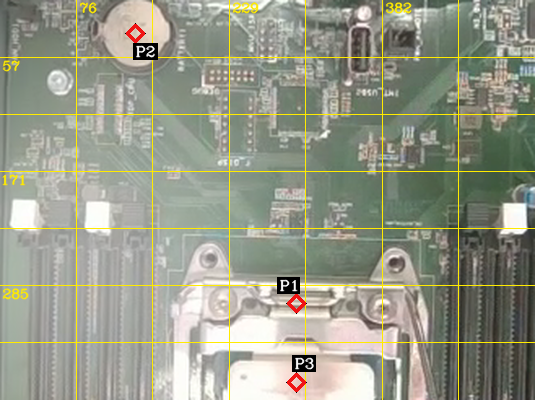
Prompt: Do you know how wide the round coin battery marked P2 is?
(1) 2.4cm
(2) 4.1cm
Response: (1) 2.4cm

